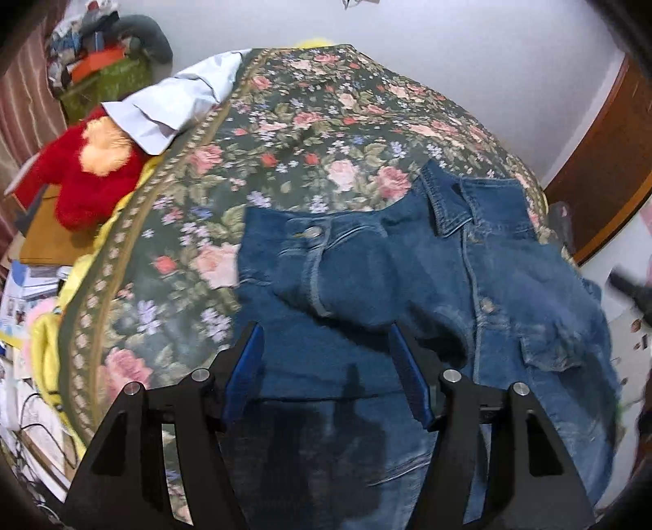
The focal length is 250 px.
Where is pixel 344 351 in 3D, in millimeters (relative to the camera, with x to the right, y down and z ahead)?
(15, 75, 205)

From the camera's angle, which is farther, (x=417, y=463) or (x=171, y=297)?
(x=171, y=297)

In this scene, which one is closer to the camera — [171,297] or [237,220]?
[171,297]

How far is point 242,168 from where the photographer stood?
29.3 centimetres

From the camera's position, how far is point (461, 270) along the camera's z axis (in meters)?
0.25

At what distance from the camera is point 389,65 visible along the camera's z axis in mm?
1062

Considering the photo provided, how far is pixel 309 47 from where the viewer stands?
514mm

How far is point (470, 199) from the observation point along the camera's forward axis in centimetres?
29.6

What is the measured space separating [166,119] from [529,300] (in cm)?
63.3

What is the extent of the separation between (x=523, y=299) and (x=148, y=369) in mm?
390

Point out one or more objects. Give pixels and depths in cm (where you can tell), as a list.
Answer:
- yellow sheet (73, 277)
- striped pinkish-brown curtain (25, 102)
- flapped chest pocket (551, 354)
- pale blue folded cloth (179, 102): 35.7 cm
- white wall (469, 61)

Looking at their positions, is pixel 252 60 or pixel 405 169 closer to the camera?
pixel 405 169

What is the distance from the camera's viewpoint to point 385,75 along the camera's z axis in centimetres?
53.1

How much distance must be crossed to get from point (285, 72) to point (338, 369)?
589 millimetres

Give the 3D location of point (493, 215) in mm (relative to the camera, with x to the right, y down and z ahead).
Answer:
(231, -66, 289)

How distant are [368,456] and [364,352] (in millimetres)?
93

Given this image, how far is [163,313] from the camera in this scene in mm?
176

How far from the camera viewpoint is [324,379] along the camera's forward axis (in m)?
0.20
